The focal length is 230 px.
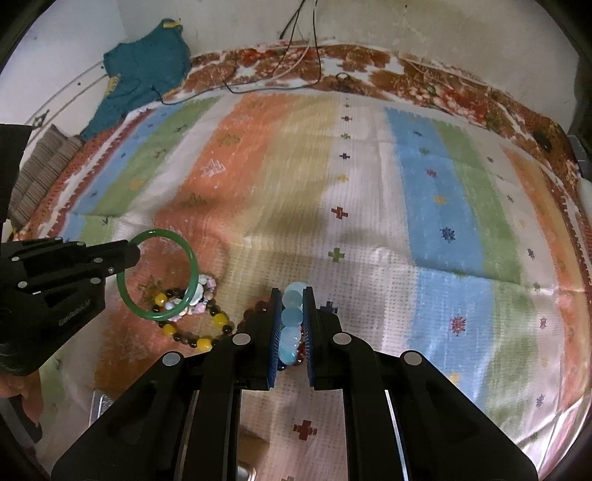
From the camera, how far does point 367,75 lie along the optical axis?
488mm

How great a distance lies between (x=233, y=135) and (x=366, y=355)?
386mm

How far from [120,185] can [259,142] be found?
26.8cm

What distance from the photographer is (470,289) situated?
7.65 inches

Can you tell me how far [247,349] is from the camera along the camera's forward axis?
0.223 feet

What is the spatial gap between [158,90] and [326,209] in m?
0.728

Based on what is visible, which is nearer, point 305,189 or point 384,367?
point 384,367

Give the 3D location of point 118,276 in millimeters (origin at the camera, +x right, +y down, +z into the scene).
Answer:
(-132, 26, 130)

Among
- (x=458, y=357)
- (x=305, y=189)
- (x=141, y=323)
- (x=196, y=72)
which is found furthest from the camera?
(x=196, y=72)

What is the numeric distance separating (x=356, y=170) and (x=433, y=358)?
0.250 m

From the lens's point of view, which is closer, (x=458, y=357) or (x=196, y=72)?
(x=458, y=357)

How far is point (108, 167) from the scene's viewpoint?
1.171ft

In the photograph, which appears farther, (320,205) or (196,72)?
(196,72)

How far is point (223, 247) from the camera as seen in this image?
0.242 m

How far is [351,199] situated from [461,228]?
0.157 metres

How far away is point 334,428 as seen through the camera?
14.1 centimetres

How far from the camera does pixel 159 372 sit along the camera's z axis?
0.163 ft

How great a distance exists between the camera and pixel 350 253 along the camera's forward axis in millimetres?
224

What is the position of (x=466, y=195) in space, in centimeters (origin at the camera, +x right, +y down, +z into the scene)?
(26.2, -7.1, 27.2)

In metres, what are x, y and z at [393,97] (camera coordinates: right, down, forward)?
(0.245, -0.360, 0.444)

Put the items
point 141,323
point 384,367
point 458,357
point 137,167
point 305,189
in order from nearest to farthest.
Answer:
point 384,367, point 458,357, point 141,323, point 305,189, point 137,167

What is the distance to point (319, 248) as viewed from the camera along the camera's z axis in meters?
0.230

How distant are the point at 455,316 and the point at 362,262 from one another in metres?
0.119
